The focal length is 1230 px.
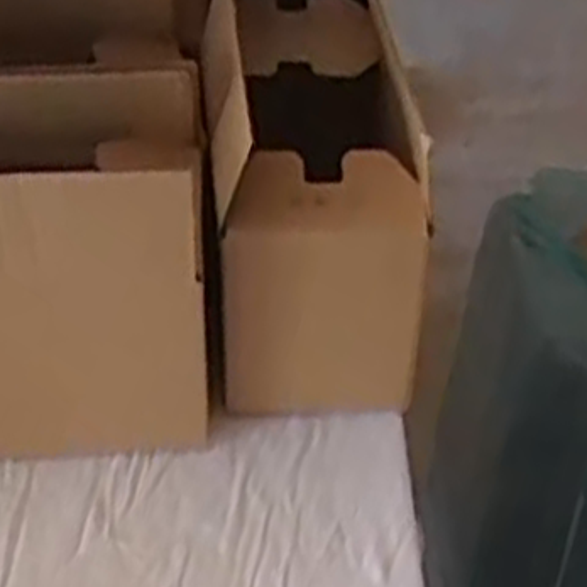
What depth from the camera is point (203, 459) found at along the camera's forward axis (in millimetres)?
847

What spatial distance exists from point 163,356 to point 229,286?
0.212ft

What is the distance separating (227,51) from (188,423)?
0.256 metres

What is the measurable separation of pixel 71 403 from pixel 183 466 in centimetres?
8.7

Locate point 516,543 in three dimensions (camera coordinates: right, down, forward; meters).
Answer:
(0.241, 0.270, 1.315)

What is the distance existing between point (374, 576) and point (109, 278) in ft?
0.817

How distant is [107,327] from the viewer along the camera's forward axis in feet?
2.590

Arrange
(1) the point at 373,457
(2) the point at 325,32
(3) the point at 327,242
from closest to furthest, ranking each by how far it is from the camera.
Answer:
(3) the point at 327,242 < (1) the point at 373,457 < (2) the point at 325,32

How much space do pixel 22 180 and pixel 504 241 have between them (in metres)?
0.726

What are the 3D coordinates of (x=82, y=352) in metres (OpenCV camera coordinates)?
(-0.137, 0.039, 0.800)

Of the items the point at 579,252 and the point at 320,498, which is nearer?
the point at 320,498

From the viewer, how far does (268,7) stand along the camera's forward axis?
3.288ft

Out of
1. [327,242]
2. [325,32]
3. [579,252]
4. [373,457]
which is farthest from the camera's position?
[579,252]

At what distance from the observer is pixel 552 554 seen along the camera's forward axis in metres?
1.318

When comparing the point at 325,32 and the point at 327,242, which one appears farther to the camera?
the point at 325,32

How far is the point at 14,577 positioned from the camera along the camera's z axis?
0.765 m

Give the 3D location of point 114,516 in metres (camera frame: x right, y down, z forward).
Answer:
(-0.117, 0.146, 0.799)

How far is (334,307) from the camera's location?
2.639 ft

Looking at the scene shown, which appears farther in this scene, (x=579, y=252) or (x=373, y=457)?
(x=579, y=252)

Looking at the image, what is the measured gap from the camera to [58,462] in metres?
0.837

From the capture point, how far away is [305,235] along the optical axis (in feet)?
2.487

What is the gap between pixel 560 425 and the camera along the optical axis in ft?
3.978

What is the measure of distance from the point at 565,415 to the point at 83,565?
1.935ft
